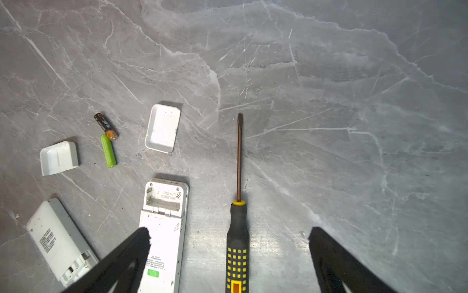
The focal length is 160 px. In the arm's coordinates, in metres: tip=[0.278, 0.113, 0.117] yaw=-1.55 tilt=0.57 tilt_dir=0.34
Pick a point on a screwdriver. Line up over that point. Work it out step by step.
Screwdriver: pixel (238, 241)
Spot straight below the gripper: (244, 192)
Gap right in the picture ≈ -0.005 m
Gap up in the picture ≈ -0.042 m
Picture right, in the arm's axes = (cos(yaw), sin(yaw)) = (cos(-1.55), sin(-1.55)) = (0.021, -1.000)
Picture up, in the arm's axes = (-sin(yaw), cos(yaw)) = (1.000, 0.021)
Move = gap right × picture right + gap up × picture up = -0.005 × (0.021, -1.000) + (-0.042) × (1.000, 0.021) = (-0.042, 0.004) m
New position = tip + move = (0.278, 0.113) + (-0.042, 0.004) = (0.236, 0.117) m
Length of the move = √((-0.042)² + 0.004²) = 0.042 m
Already lined up (within 0.02 m)? 0.042 ≥ 0.02, so no
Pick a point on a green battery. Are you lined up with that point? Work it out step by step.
Green battery: pixel (104, 138)
Spot straight below the gripper: (244, 192)
Gap right in the picture ≈ -0.191 m
Gap up in the picture ≈ 0.065 m
Picture right, in the arm's axes = (cos(yaw), sin(yaw)) = (cos(-1.55), sin(-1.55)) = (0.021, -1.000)
Picture up, in the arm's axes = (-sin(yaw), cos(yaw)) = (1.000, 0.021)
Move = gap right × picture right + gap up × picture up = -0.191 × (0.021, -1.000) + 0.065 × (1.000, 0.021) = (0.061, 0.192) m
New position = tip + move = (0.278, 0.113) + (0.061, 0.192) = (0.339, 0.305) m
Length of the move = √(0.061² + 0.192²) = 0.201 m
Lined up (within 0.02 m)? 0.201 ≥ 0.02, so no
